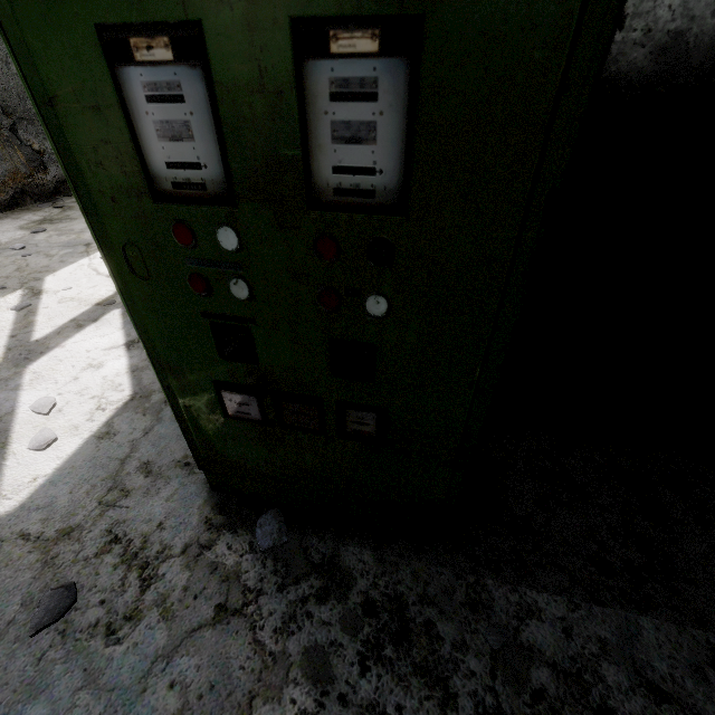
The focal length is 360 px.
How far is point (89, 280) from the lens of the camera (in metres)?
4.15

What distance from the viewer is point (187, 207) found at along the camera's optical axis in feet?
3.26

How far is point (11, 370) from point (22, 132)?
6.23 meters

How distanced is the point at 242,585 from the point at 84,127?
182 centimetres

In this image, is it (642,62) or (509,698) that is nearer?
(642,62)

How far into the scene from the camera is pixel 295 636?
4.96 ft

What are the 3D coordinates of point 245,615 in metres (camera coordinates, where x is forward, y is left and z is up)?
(1.57, 0.49, -1.13)

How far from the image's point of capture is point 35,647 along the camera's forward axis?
4.86 feet

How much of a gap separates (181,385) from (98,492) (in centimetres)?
113

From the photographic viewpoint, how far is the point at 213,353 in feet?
4.34

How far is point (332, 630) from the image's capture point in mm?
1527

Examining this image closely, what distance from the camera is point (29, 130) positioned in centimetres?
645

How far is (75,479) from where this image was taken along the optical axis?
2098 millimetres

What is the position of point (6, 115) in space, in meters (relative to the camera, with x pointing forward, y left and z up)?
(6.08, 5.98, 4.11)

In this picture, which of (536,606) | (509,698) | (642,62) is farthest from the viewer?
(536,606)

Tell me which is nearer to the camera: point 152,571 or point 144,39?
point 144,39

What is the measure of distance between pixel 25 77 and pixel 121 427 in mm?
2073

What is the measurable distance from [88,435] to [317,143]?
2.49 meters

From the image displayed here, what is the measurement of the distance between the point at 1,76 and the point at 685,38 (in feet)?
30.3

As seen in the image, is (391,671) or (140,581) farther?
(140,581)

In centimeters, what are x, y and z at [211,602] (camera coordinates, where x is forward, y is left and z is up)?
(161, 66, -110)

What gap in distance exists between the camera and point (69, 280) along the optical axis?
4148mm

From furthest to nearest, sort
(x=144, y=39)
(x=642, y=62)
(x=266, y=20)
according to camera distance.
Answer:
(x=642, y=62)
(x=144, y=39)
(x=266, y=20)
